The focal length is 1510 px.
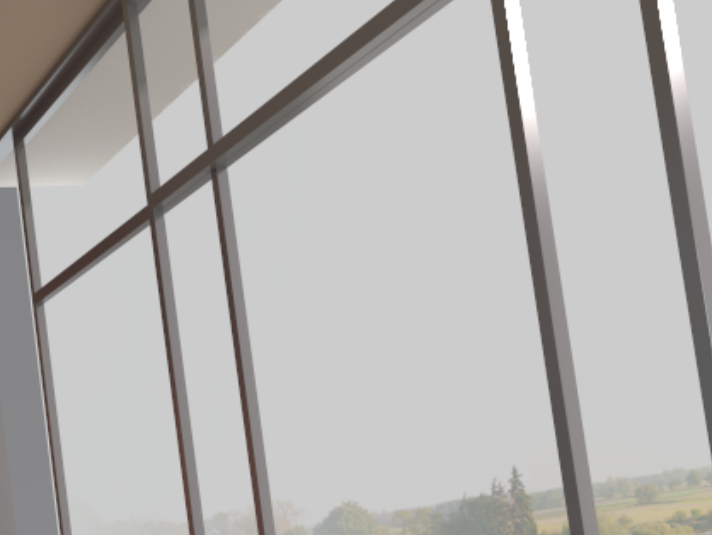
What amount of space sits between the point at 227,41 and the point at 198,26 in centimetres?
123

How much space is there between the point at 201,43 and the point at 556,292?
205cm

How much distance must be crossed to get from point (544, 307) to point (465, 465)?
20924 mm

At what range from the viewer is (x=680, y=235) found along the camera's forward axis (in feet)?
9.00

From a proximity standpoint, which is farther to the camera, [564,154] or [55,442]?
[564,154]

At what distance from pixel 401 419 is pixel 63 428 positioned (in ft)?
19.0

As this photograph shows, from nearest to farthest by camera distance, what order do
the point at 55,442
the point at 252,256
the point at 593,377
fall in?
the point at 55,442
the point at 593,377
the point at 252,256

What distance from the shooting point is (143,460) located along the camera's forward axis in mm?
24954

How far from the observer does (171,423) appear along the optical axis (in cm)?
2495

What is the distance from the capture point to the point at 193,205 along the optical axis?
83.2 feet

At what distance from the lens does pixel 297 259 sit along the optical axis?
2483 centimetres

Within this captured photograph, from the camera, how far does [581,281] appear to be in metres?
23.7

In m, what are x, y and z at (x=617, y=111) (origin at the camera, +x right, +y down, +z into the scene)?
(4.10, -2.43, 23.95)

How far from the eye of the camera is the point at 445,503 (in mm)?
23727

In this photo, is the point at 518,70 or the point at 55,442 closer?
the point at 518,70

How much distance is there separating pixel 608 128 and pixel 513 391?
172 inches

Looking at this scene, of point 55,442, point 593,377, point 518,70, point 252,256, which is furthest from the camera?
point 252,256

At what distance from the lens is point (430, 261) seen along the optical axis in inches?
957

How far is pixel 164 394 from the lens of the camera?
2504 centimetres

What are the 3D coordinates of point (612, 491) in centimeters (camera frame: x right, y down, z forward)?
(397, 347, 2317)

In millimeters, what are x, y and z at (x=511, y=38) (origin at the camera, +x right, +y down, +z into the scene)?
(320, -468, 3150)

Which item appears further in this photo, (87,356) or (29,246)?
(87,356)

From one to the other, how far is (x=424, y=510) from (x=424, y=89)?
678 centimetres
